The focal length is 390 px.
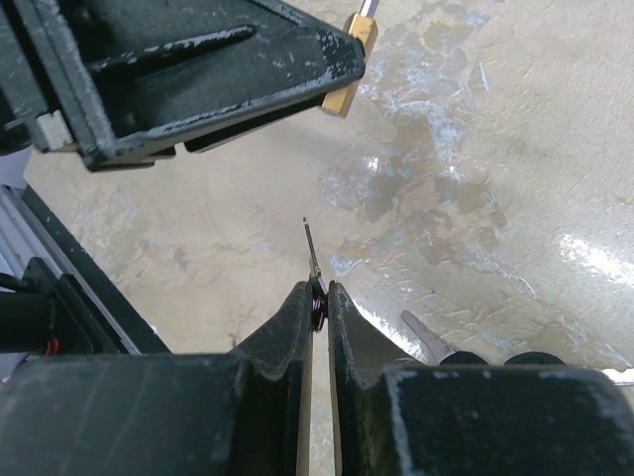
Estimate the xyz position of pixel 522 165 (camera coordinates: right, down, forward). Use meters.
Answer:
(0.104, -0.041, 0.203)

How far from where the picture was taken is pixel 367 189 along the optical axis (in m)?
0.252

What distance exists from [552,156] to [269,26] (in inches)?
6.13

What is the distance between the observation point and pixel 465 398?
0.104 ft

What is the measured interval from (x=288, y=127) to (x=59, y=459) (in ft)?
0.945

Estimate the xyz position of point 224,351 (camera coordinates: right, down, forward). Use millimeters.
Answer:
(-76, 82, 296)

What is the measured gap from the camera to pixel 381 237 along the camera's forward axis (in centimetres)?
24.0

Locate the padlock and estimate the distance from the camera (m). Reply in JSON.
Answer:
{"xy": [346, 94], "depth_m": 0.127}

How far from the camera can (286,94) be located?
120mm

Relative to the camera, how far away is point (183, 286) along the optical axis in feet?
1.094

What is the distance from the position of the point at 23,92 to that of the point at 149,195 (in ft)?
0.963

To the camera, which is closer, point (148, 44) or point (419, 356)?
point (148, 44)

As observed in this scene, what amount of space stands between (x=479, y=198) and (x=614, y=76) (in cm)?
8.4

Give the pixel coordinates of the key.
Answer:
(313,260)

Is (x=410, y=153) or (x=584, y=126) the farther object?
(x=410, y=153)

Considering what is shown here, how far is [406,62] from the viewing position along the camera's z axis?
0.250 metres

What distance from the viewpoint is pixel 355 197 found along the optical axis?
0.838ft

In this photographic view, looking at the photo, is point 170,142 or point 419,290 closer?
point 170,142

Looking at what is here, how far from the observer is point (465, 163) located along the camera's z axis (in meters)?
0.220
